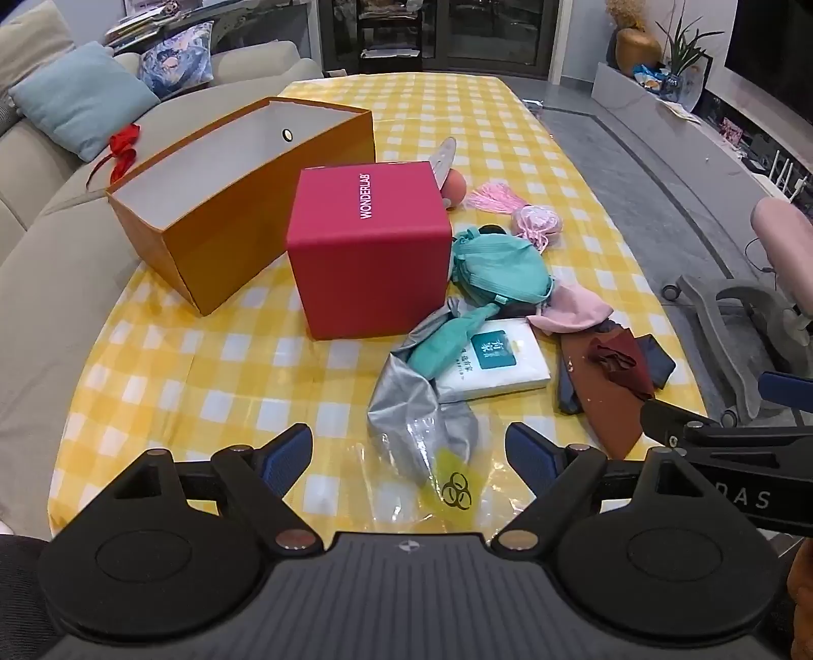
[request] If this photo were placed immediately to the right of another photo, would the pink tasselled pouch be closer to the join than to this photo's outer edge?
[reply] No.
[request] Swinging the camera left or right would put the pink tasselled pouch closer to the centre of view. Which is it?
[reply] Right.
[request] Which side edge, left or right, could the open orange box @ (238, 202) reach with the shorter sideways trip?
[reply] Left.
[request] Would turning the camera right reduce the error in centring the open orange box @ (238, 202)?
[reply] No.
